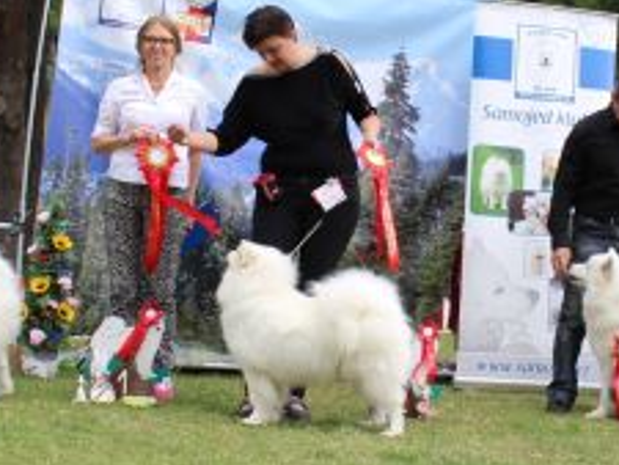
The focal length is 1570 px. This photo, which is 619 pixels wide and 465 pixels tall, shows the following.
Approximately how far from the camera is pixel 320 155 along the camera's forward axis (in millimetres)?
6400

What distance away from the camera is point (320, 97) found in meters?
6.41

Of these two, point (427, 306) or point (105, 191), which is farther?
point (427, 306)

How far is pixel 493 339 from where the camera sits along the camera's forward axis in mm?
8672

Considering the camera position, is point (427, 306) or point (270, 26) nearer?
point (270, 26)

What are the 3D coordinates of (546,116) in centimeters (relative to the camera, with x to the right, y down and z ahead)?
(132, -65, 871)

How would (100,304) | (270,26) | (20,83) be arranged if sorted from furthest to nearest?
(20,83), (100,304), (270,26)

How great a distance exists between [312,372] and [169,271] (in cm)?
105

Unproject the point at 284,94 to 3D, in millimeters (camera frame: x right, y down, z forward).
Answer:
(-99, -560, 6415)

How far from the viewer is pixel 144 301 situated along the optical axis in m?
6.83

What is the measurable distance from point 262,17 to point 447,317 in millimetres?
2860

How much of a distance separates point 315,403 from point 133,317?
1003 mm

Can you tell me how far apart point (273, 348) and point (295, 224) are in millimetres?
628

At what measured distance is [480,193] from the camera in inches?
340

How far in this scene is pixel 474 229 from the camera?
8633 mm

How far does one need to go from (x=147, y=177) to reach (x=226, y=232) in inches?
70.8

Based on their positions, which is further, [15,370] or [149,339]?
[15,370]

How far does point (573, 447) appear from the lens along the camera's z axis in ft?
19.4

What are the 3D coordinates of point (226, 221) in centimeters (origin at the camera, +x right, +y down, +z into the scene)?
(-43, -6, 835)

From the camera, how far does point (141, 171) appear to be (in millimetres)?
6643

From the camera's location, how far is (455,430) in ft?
20.7

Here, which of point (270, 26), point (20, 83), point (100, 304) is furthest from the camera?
point (20, 83)

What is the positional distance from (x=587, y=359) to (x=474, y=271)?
0.84 meters
